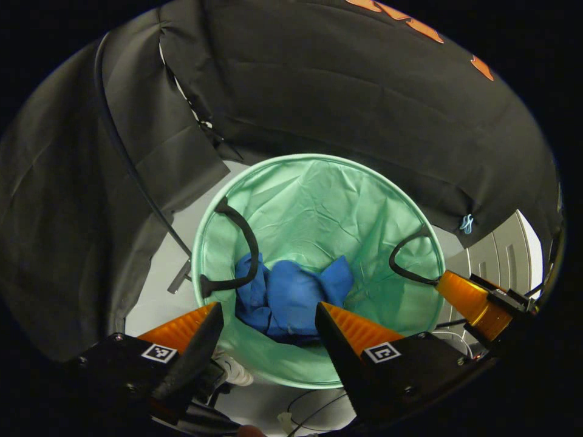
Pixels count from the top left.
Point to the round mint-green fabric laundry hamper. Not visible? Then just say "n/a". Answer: x=310, y=163
